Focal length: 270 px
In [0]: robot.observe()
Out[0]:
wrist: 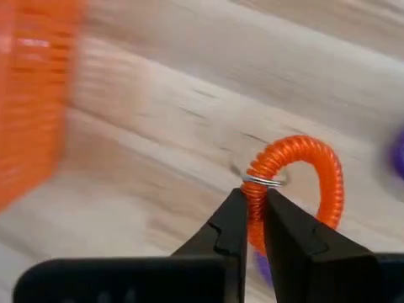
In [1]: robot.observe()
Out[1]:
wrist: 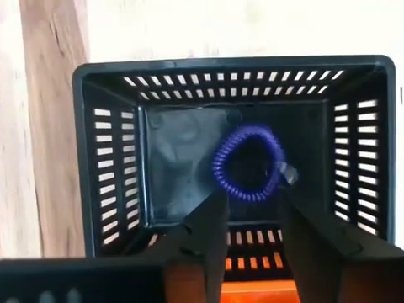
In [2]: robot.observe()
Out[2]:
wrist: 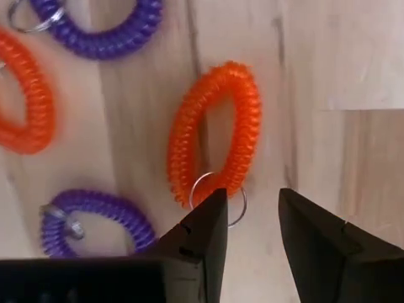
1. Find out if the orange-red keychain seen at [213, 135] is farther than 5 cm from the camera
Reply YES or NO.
YES
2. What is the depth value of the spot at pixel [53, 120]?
approximately 12.7 cm
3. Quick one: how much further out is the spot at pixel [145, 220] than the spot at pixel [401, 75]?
approximately 3.2 cm
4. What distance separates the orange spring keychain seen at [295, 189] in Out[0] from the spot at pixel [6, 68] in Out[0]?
approximately 15.7 cm
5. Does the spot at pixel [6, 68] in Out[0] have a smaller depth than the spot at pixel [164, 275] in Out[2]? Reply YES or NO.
NO
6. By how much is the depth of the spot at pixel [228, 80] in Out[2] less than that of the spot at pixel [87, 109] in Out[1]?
3.7 cm
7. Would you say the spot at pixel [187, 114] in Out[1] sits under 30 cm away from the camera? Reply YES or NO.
YES
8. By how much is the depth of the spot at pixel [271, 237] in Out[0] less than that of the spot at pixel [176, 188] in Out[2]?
3.2 cm
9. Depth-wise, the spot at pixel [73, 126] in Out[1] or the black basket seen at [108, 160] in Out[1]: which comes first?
the black basket seen at [108, 160] in Out[1]
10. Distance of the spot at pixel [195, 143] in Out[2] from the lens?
approximately 11.7 cm
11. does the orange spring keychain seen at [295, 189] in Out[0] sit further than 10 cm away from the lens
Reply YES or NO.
YES
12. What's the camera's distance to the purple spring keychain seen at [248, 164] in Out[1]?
approximately 18.0 cm
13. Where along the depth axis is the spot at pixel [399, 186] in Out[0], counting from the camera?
approximately 13.9 cm
